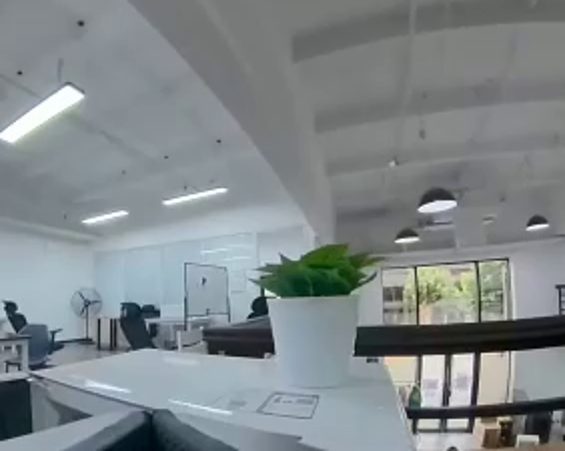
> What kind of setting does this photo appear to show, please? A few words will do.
A bright, open office space
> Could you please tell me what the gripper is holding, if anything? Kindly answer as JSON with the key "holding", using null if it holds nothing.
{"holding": null}
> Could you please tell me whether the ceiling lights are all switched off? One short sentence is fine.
No, the ceiling lights are not all switched off.
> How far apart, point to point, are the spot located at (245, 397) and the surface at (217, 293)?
It comes to 18.4 ft.
